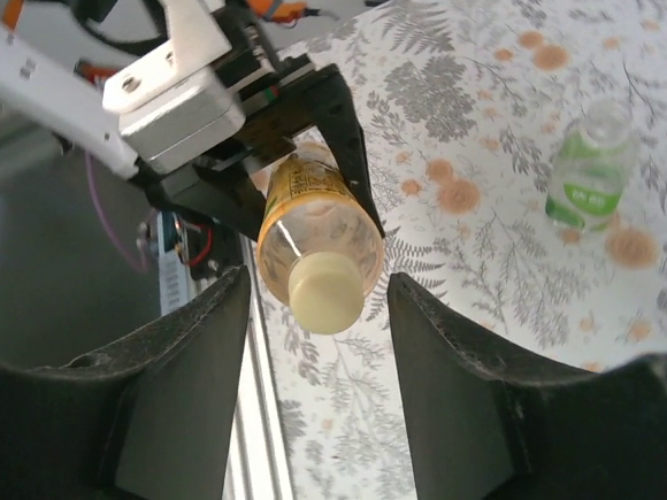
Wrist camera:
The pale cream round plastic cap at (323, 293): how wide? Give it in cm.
I'd estimate 2.8 cm.
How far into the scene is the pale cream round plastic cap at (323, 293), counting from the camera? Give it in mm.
Maybe 174 mm.
